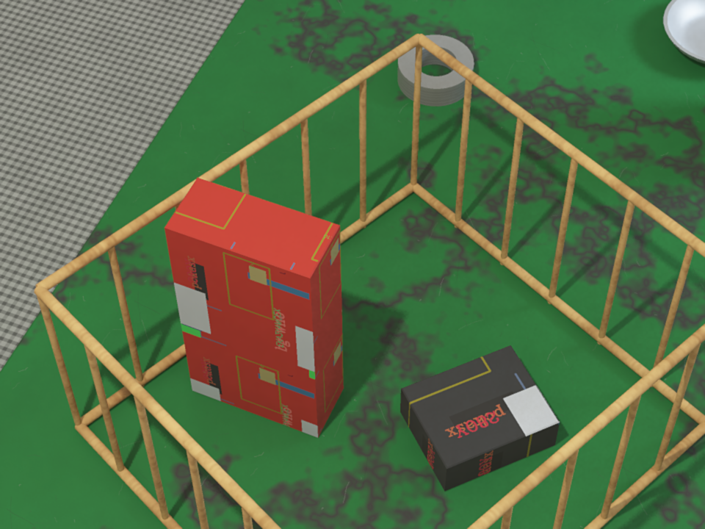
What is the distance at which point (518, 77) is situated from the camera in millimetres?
1144

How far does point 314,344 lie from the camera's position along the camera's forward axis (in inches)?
34.17

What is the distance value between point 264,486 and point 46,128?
1.113 m

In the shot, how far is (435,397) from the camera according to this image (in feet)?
3.062

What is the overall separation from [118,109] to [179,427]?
1.237m

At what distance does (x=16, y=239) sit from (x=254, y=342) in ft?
3.292

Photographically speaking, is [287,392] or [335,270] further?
[287,392]

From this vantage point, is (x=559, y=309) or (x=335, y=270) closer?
(x=335, y=270)

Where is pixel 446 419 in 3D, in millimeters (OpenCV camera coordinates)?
(58, 97, 924)

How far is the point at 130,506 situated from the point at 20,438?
90 millimetres

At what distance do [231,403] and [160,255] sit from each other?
137mm

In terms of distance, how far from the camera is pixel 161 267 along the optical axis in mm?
1035

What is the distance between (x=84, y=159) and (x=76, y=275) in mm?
899

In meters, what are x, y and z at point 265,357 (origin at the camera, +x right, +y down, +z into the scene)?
(-0.053, 0.056, 0.900)

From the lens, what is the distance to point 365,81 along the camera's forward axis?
36.91 inches

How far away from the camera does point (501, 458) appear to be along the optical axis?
0.926m

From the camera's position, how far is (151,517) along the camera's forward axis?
916 millimetres

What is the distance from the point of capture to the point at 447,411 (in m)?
0.927

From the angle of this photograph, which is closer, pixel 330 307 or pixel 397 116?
pixel 330 307

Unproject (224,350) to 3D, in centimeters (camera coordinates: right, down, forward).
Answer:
(-7.9, 5.3, 91.4)

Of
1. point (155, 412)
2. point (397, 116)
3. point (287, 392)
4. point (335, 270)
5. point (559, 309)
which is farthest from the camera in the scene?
point (397, 116)

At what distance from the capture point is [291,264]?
32.24 inches

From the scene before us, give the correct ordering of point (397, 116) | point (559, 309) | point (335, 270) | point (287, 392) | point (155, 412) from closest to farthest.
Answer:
point (155, 412), point (335, 270), point (287, 392), point (559, 309), point (397, 116)
